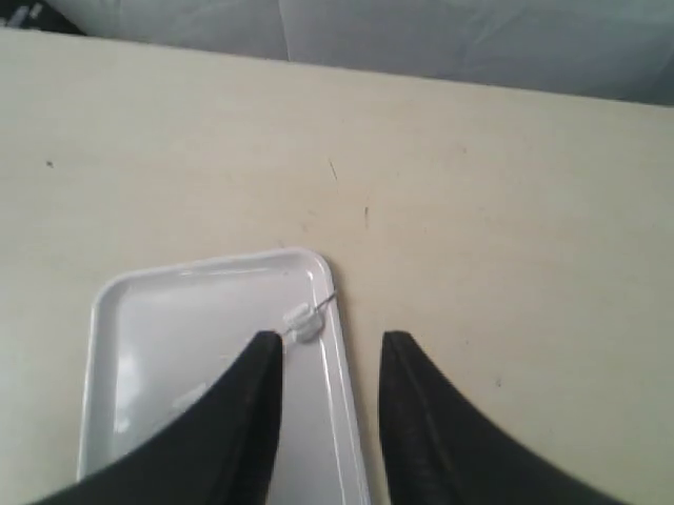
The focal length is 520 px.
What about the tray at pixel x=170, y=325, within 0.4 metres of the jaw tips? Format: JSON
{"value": true}
